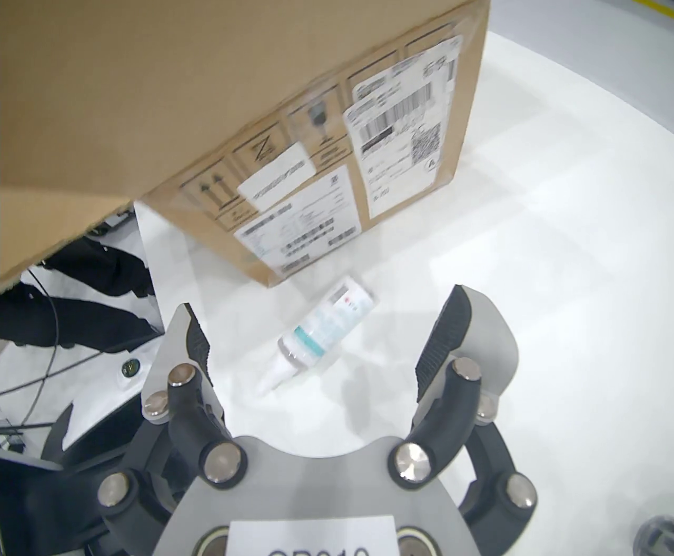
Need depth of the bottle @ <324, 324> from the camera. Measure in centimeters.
22.7 cm
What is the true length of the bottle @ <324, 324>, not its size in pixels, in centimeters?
14.3 cm
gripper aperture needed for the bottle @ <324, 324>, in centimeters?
3.5 cm
